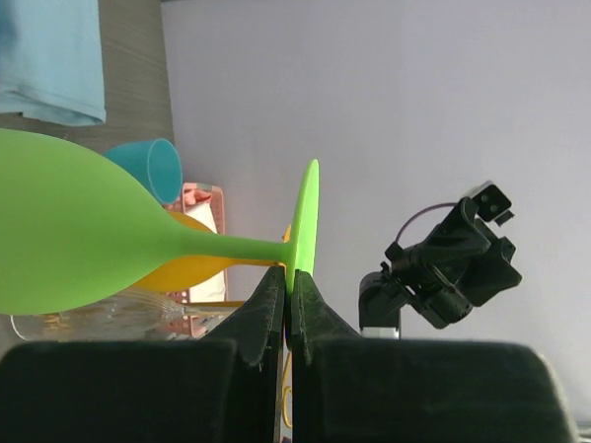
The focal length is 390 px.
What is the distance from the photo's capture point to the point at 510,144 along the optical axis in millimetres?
806

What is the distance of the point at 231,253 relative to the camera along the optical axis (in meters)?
0.150

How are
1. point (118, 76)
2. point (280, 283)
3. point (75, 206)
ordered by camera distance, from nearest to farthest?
point (280, 283) → point (75, 206) → point (118, 76)

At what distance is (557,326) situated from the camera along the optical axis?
33.24 inches

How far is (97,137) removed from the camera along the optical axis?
603mm

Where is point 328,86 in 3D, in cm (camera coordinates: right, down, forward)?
(7.0, -29.3, 84.4)

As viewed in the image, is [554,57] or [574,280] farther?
[574,280]

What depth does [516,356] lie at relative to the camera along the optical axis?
3.4cm

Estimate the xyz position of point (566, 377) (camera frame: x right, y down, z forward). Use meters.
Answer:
(0.609, 0.350, 0.858)

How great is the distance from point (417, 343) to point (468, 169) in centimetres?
87.6

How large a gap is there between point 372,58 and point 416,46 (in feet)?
0.302

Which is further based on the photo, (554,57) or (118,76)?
(554,57)

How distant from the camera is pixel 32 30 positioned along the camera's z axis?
425 millimetres

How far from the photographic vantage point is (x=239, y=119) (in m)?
0.884

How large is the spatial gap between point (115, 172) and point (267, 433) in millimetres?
125

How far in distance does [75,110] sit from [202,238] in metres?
0.446

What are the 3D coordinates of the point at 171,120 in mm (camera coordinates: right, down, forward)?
(-272, -220, 846)

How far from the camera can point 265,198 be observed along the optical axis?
2.964ft

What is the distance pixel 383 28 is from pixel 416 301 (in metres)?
0.580

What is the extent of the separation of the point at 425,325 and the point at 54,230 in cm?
87.8

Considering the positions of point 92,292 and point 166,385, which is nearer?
point 166,385

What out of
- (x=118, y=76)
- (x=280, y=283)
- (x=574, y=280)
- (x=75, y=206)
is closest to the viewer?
(x=280, y=283)

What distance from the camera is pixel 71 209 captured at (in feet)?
0.459
